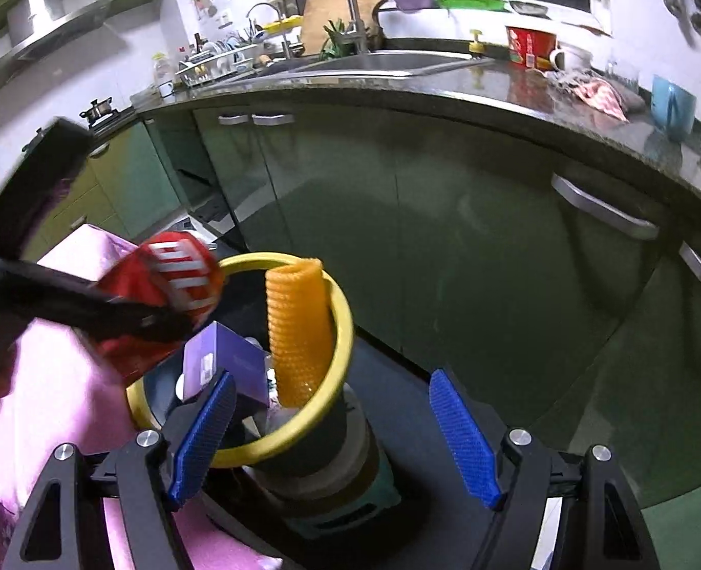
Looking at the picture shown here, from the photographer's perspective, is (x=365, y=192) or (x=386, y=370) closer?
(x=365, y=192)

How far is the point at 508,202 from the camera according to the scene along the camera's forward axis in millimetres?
364

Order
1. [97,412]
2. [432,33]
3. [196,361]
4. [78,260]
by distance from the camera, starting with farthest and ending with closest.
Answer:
[432,33], [78,260], [196,361], [97,412]

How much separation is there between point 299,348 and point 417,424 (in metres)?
0.674

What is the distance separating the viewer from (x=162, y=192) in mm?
1644

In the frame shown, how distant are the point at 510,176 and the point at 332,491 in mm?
513

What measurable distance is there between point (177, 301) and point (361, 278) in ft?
2.013

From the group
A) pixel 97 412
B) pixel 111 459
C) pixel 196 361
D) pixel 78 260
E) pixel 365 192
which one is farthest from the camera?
pixel 365 192

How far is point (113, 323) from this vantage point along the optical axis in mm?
118

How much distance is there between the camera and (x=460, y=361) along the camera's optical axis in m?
0.674

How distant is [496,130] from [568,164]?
93 millimetres

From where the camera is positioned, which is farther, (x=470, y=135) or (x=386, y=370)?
(x=386, y=370)

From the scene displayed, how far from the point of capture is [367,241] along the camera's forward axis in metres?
0.653

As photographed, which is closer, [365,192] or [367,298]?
[365,192]

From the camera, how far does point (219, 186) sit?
1.086 m

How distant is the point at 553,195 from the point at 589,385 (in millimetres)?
345

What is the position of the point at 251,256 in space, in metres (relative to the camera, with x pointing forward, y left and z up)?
(0.347, 0.112, 0.033)

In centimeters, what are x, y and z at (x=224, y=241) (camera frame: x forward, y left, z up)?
(153.3, 64.8, 22.6)

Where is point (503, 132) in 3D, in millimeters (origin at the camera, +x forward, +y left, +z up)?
(308, -180, 178)

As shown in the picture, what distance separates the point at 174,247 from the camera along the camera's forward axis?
0.585 feet

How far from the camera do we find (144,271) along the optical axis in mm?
159

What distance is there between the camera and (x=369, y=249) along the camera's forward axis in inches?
26.28

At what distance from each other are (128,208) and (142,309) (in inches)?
74.67
